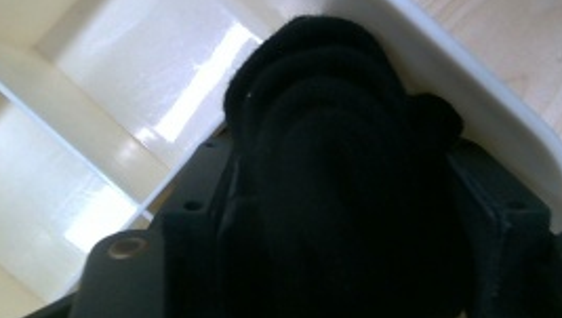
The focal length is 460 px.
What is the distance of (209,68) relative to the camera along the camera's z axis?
0.14 m

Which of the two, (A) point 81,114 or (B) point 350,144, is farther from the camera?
(A) point 81,114

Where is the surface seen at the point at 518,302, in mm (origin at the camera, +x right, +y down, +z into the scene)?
(36, 22, 69)

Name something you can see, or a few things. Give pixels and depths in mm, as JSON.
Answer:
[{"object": "rolled black sock", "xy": [342, 171], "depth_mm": 67}, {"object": "cream plastic divider box", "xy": [108, 66], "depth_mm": 141}]

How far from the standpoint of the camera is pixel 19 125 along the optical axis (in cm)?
14.1

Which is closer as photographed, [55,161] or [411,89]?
[411,89]

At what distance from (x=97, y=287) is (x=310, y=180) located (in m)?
0.03

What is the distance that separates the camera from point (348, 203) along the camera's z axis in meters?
0.07

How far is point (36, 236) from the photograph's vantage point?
0.472 feet

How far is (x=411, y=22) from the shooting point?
0.230 feet

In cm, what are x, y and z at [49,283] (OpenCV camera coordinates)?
(-7.2, 3.8, 14.5)

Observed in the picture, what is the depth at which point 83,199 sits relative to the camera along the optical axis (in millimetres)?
143

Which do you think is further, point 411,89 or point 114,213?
point 114,213

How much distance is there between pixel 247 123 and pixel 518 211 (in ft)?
0.14

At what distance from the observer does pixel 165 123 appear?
14.3 centimetres

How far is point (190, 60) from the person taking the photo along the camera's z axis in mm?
142

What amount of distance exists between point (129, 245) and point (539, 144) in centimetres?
6.5
